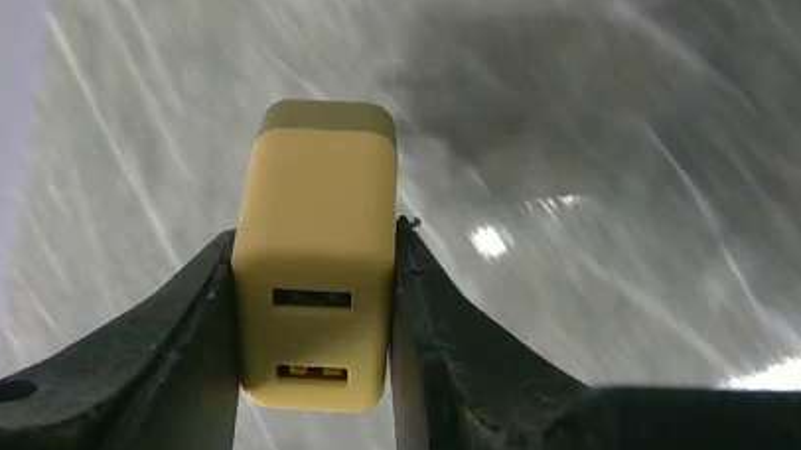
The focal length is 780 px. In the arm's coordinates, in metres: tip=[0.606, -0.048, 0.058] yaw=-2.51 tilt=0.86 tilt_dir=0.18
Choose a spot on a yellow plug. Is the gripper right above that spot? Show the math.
Yellow plug: pixel (314, 247)
Spot straight below the gripper: (447, 171)
Offset right in the image ≈ 0.015 m, ignoring height (the point only appears left of the landing spot because of the viewpoint)
Offset up in the image ≈ 0.015 m, ignoring height (the point only appears below the landing spot because of the viewpoint)
Image right, in the arm's axes = (cos(yaw), sin(yaw)) = (cos(-2.51), sin(-2.51)) = (-0.807, -0.590)
Image up, in the arm's axes = (-sin(yaw), cos(yaw)) = (0.590, -0.807)
Move = offset right × image right + offset up × image up = 0.015 × (-0.807, -0.590) + 0.015 × (0.590, -0.807) = (-0.003, -0.021) m
Goal = tip + move = (0.606, -0.048) + (-0.003, -0.021) = (0.603, -0.069) m
Length of the move = √((-0.003)² + (-0.021)²) = 0.021 m
Lined up (within 0.02 m)? 0.021 ≥ 0.02, so no
